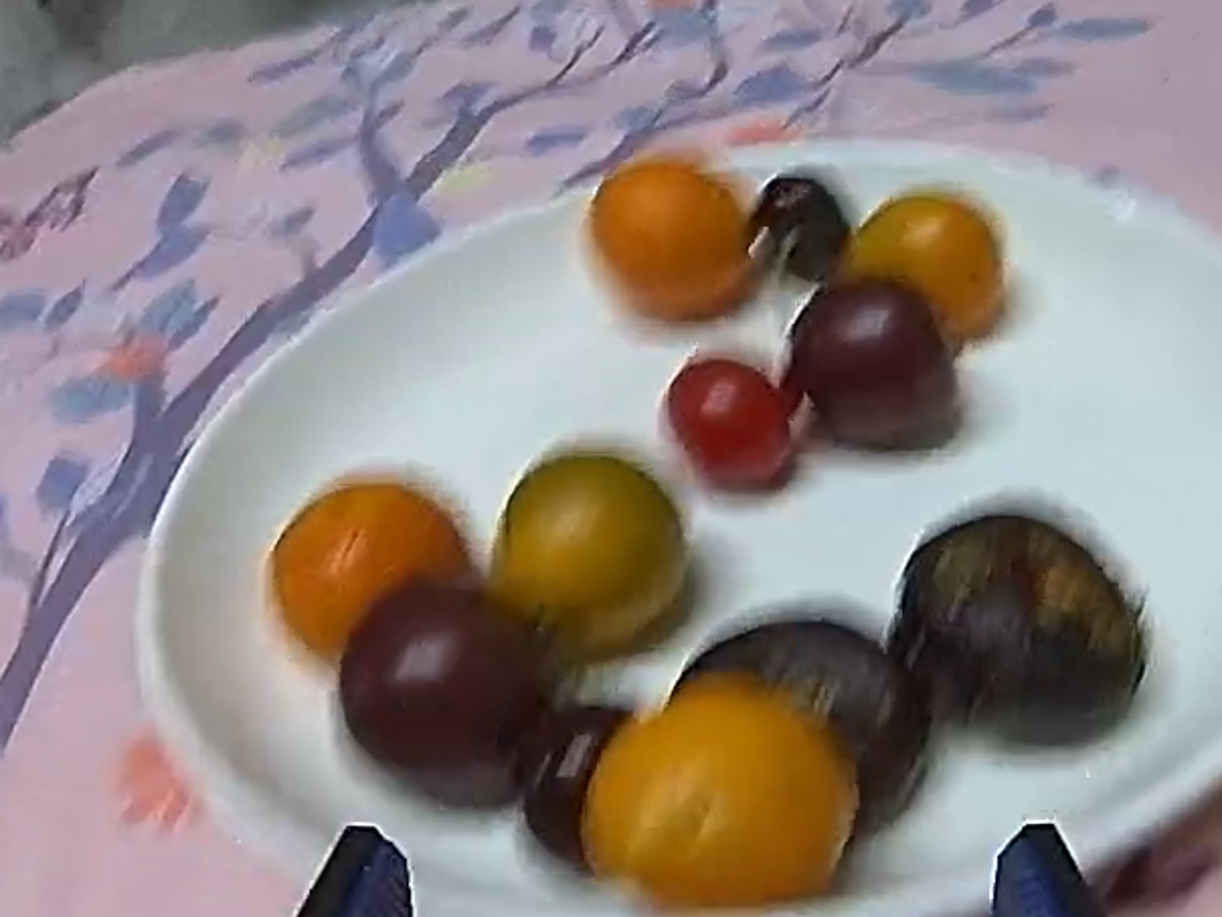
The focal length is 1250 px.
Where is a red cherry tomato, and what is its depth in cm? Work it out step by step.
Pixel: (725, 413)
Opposite edges: (691, 365), (777, 480)
Size in pixels = √((777 − 691)² + (480 − 365)²) = 144 px
Actual size ≈ 3.1 cm
Depth = focal length × actual size ÷ size in pixels = 1250 × 3.1 ÷ 144 = 26.9 cm
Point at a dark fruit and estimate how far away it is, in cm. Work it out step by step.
Pixel: (1018, 624)
Opposite edges: (905, 570), (1138, 687)
Size in pixels = √((1138 − 905)² + (687 − 570)²) = 261 px
Actual size ≈ 4.4 cm
Depth = focal length × actual size ÷ size in pixels = 1250 × 4.4 ÷ 261 = 21.1 cm
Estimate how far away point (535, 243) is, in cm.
34.4
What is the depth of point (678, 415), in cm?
27.0
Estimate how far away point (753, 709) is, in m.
0.169
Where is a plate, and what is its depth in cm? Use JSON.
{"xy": [1154, 387], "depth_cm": 27.4}
